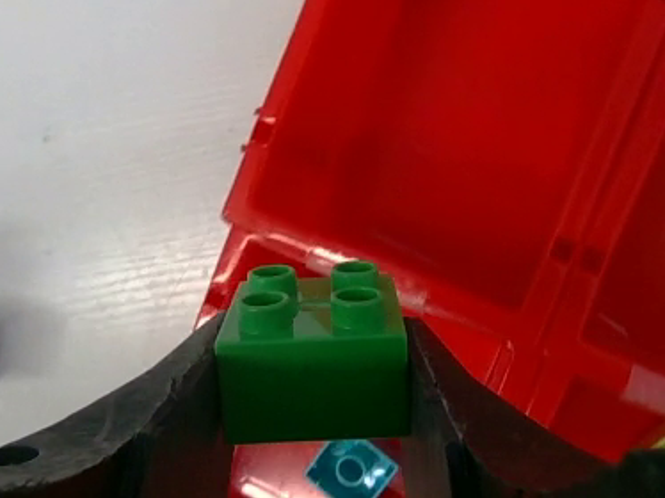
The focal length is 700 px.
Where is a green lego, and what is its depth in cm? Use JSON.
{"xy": [312, 351], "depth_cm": 11.7}
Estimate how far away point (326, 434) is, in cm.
12.0
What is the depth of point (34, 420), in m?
0.36
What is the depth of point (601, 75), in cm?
29.5
